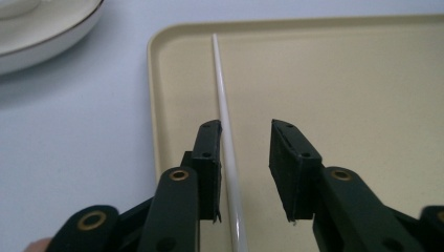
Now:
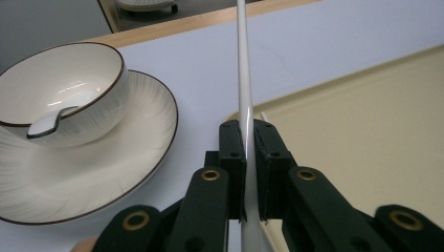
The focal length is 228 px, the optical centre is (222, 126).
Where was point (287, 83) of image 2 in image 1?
[257, 16]
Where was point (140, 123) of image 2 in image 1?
[63, 16]
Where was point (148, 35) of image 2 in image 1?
out of view
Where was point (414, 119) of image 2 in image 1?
[392, 76]
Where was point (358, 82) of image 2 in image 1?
[340, 30]
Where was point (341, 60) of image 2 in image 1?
[329, 9]
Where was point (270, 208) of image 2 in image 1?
on the gripper
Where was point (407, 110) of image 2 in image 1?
[387, 67]
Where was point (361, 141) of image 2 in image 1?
[322, 84]
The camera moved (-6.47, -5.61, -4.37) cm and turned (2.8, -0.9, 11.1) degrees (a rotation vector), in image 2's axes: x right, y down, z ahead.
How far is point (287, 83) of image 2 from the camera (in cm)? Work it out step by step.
Same point in image 1: (257, 16)
Lens distortion: small
Corrected for the turn = (257, 16) rotated by (-2.8, 0.9, -11.1) degrees = (239, 24)
Parallax in y = 24 − 83 = -59 px
Pixels from centre = 24 − 126 = -102 px
Depth = (focal length × move down − pixels from centre × move ahead) / parallax = (228 × (-5.61) − (-102) × (-4.37)) / (-59) = (-1279.08 − 445.74) / (-59) = -1724.82 / (-59) = 29.2 cm
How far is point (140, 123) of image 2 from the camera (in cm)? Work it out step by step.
Same point in image 1: (63, 16)
Lens distortion: small
Corrected for the turn = (63, 16) rotated by (-2.8, 0.9, -11.1) degrees = (55, 62)
Parallax in x = 55 − 140 = -85 px
Pixels from centre = 55 − 222 = -167 px
Depth = (focal length × move right − pixels from centre × move ahead) / parallax = (228 × (-6.47) − (-167) × (-4.37)) / (-85) = (-1475.16 − 729.79) / (-85) = -2204.95 / (-85) = 25.9 cm
